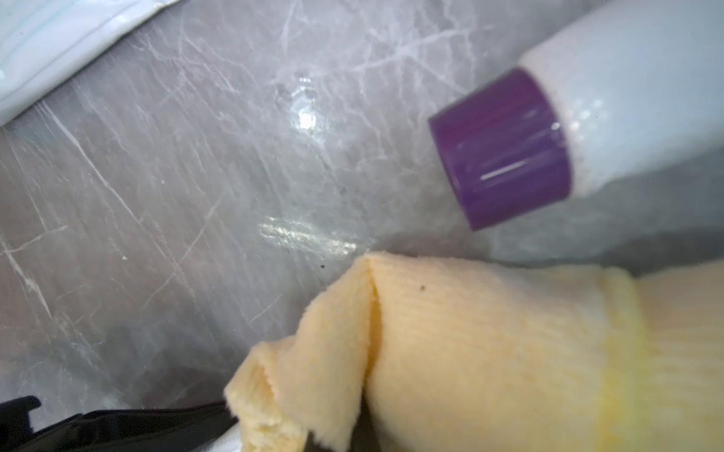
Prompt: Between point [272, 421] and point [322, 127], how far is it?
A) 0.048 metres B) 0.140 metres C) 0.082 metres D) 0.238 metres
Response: C

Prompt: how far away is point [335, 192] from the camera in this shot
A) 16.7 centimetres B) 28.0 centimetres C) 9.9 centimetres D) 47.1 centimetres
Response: C

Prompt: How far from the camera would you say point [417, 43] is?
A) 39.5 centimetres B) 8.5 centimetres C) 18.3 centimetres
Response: B

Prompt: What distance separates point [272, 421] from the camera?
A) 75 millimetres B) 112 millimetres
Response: A

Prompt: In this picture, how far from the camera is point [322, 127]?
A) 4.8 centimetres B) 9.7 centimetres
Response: B

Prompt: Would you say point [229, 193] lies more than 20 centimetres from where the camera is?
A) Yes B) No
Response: B

